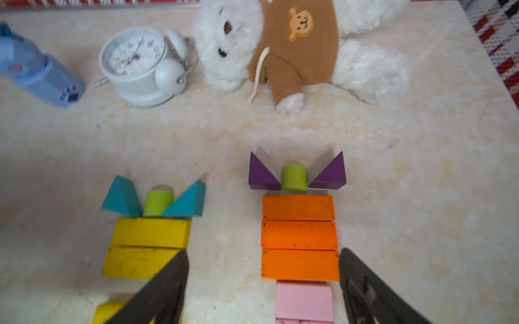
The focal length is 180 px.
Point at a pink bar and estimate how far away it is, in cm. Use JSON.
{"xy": [304, 299], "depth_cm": 19.3}
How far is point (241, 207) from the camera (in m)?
0.244
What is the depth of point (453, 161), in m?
0.256
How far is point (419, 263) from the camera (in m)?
0.214
